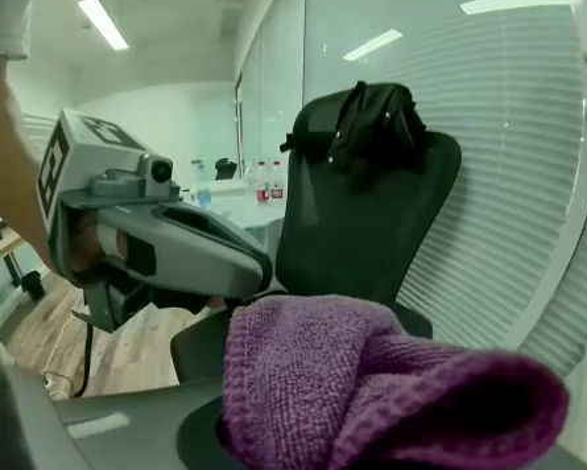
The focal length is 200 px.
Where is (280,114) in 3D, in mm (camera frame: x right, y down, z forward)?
(-104, -866, 1350)

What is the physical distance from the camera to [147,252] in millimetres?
99

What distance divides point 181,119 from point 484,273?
443.1 centimetres

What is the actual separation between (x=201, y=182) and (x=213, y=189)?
1.639 feet

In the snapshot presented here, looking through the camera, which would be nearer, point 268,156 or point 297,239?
point 297,239

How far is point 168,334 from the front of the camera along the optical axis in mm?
1110

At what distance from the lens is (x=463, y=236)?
1.209 feet

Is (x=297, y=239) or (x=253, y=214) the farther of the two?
(x=253, y=214)

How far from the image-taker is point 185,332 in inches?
21.61

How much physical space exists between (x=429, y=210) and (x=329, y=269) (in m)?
0.31

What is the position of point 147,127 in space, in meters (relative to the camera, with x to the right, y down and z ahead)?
(-2.667, -2.006, 3.067)

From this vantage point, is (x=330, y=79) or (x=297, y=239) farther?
(x=330, y=79)

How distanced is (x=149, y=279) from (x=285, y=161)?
4.529 ft

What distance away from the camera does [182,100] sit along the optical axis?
3.14m

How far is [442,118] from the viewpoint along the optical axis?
0.37 metres

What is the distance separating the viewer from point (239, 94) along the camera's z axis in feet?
11.08

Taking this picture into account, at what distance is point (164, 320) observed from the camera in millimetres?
1232
